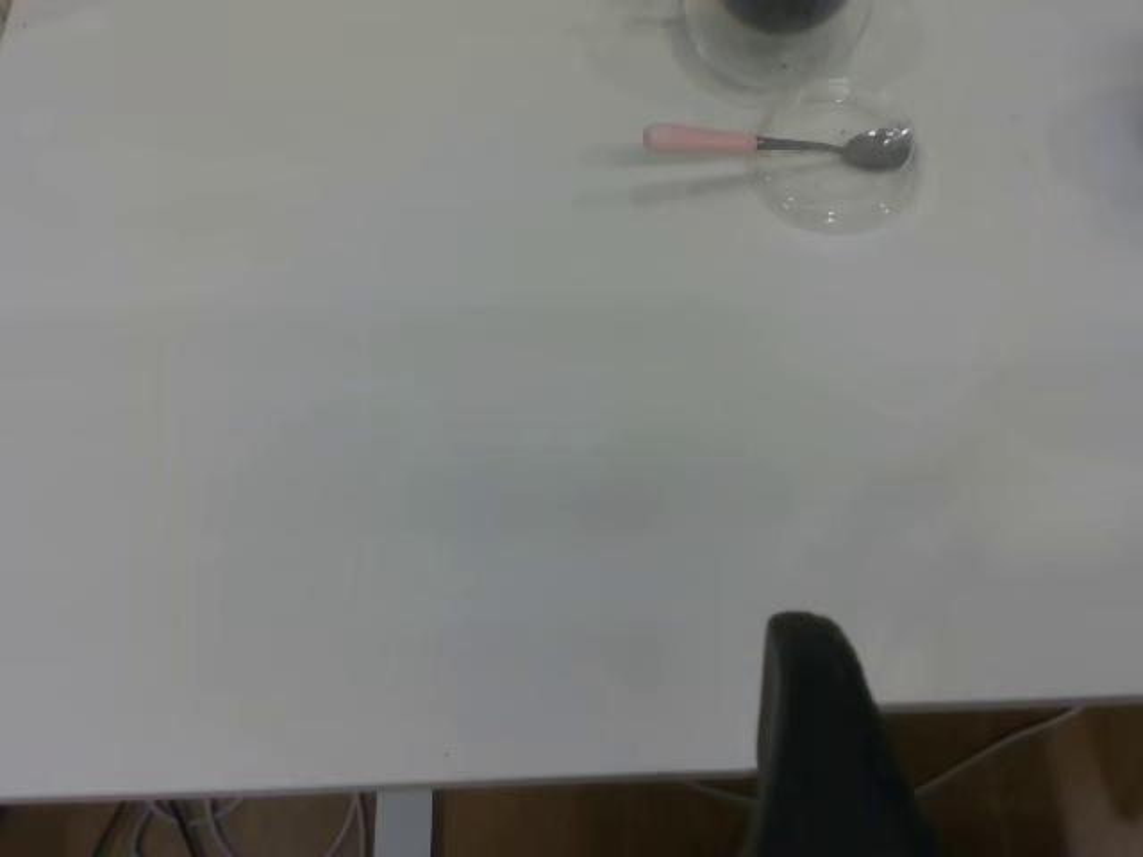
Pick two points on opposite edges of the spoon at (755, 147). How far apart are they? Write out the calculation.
True size ≈ 13.6 cm
Opposite edges: (645, 145), (909, 150)
Size in pixels = √((909 − 645)² + (150 − 145)²) = 264 px
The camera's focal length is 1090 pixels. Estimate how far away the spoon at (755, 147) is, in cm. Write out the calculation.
Distance from the camera = focal length × true size ÷ size in pixels = 1090 × 13.6 ÷ 264 = 56.2 cm
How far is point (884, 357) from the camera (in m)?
0.52
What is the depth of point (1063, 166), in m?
0.57
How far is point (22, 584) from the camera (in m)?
0.48
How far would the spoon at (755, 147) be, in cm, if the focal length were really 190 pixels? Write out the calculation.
Distance from the camera = focal length × true size ÷ size in pixels = 190 × 13.6 ÷ 264 = 9.8 cm
